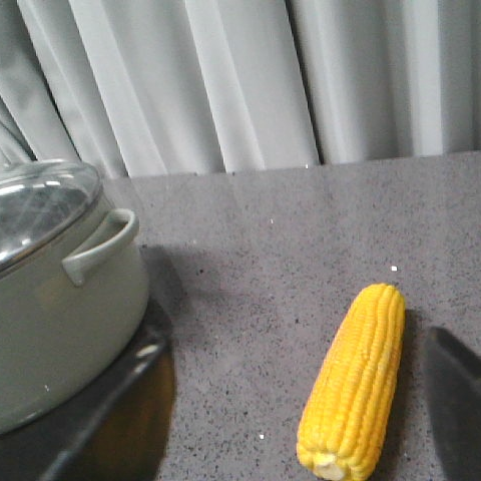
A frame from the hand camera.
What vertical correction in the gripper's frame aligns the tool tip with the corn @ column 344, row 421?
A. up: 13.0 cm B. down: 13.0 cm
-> B
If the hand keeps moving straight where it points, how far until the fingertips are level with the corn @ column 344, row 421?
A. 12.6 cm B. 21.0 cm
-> A
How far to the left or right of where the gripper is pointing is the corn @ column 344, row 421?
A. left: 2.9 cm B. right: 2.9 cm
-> B
